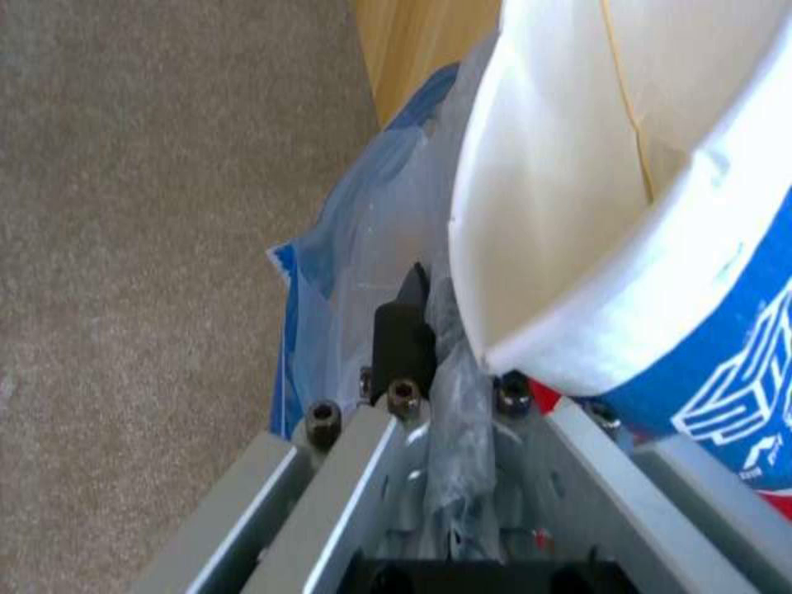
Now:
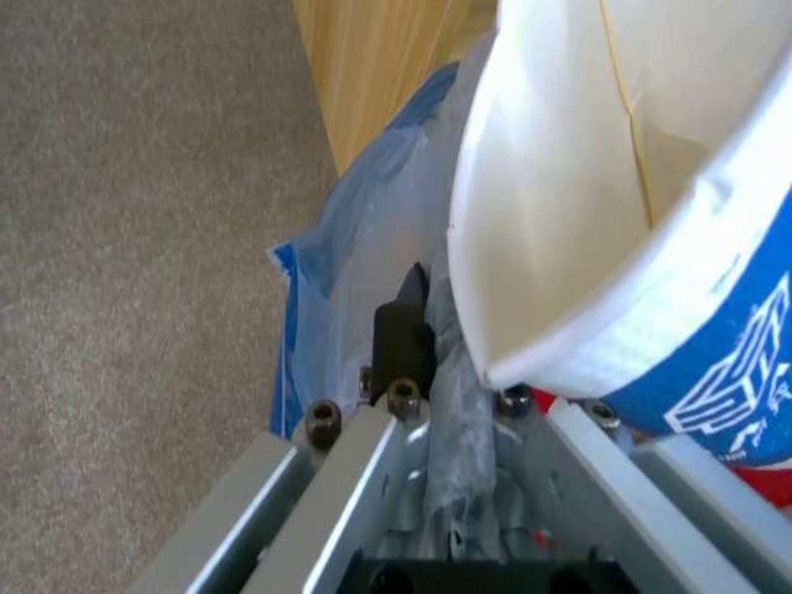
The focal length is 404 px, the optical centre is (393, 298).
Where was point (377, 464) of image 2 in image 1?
on the gripper
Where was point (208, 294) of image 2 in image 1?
[273, 320]
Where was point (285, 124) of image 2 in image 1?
[349, 157]
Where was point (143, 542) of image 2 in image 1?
hidden
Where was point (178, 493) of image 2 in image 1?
hidden
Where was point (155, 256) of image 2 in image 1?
[226, 279]
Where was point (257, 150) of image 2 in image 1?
[323, 181]
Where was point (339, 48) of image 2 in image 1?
[409, 91]
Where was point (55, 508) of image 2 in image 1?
[130, 514]
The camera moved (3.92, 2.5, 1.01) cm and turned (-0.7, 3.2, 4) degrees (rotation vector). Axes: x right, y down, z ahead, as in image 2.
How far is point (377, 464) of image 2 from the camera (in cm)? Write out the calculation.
Match in image 1: it moves with the camera, so can't triangulate
Depth by eye ≈ 8.0 cm
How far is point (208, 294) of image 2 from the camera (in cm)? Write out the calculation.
Match in image 1: (273, 320)
Lens distortion: small
Corrected for the turn = (273, 320) rotated by (0.7, -3.2, -4) degrees = (250, 325)
Disparity in x = 250 - 208 = 42 px
Pixels from centre = 250 - 393 = -143 px
Depth = (focal length · move right - pixels from centre · move ahead) / disparity = (404 · 3.92 - (-143) · 1.01) / 42 = (1583.68 - (-144.43)) / 42 = 1728.11 / 42 = 41.1 cm
